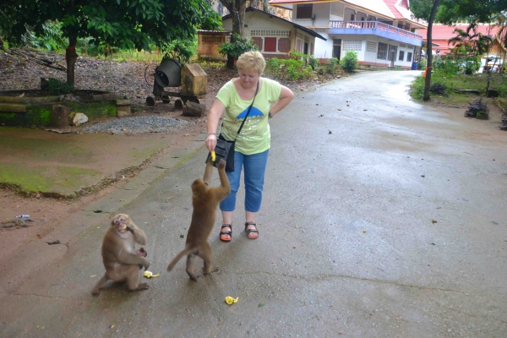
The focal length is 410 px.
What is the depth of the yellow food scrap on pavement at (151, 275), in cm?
349.8
